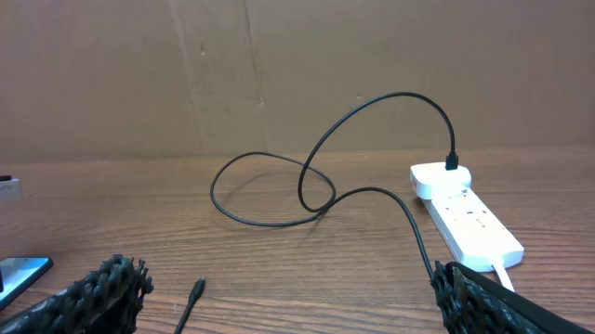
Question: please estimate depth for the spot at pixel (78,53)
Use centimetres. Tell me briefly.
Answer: About 62.4 centimeters.

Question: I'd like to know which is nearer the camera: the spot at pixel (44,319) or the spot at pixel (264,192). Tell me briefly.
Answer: the spot at pixel (44,319)

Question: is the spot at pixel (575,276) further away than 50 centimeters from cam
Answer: no

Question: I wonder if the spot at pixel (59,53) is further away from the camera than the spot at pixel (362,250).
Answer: yes

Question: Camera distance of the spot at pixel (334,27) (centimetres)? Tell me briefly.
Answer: Looks like 52.0 centimeters.

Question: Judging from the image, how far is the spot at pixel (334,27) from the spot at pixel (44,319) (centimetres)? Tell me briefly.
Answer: Close to 54.7 centimeters.

